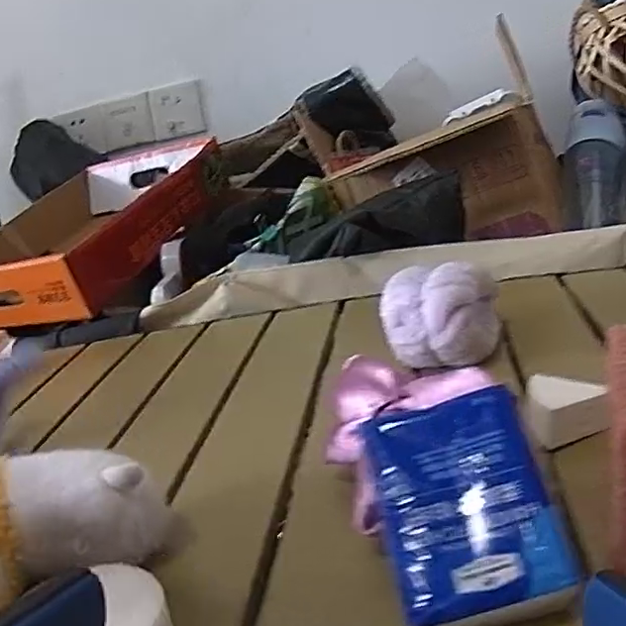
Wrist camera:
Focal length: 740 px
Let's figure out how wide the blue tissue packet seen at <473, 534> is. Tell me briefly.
Around 52mm across.
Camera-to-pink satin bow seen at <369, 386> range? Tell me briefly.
318mm from the camera.
